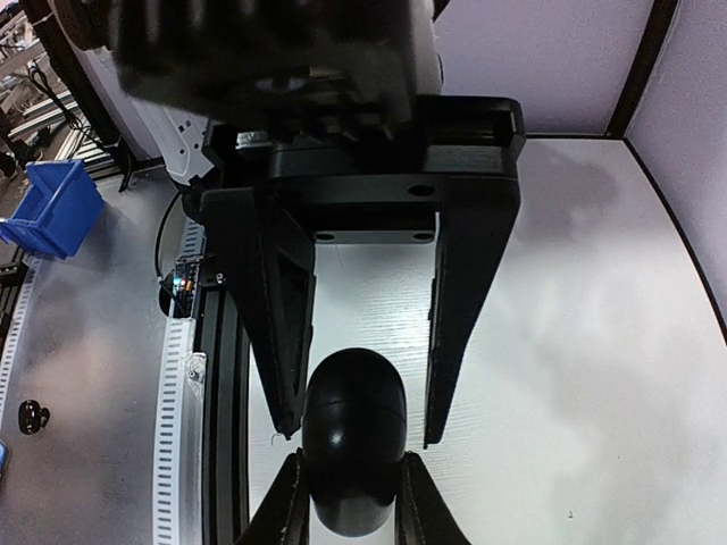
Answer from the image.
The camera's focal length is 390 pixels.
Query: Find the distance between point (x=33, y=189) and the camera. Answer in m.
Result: ~0.627 m
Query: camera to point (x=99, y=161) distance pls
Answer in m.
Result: ~0.721 m
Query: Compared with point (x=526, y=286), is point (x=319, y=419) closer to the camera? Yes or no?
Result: yes
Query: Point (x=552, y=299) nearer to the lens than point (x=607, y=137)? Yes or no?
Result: yes
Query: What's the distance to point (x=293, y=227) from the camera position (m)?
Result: ~0.135 m
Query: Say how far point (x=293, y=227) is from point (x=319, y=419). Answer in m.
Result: ~0.074 m
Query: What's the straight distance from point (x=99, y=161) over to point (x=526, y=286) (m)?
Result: ~0.878 m
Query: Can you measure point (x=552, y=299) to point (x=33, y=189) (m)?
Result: ~0.992 m
